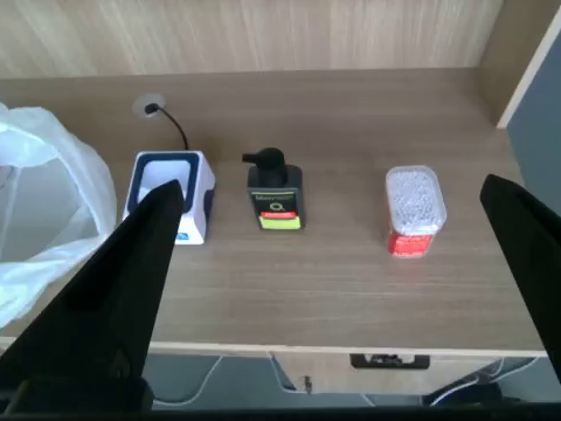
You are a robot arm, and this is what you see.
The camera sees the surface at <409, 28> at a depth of 23.4 inches.
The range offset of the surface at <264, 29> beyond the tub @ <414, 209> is 7.5 inches.
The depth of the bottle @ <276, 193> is 16.8 inches.
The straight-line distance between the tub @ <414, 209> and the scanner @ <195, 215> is 10.2 inches.
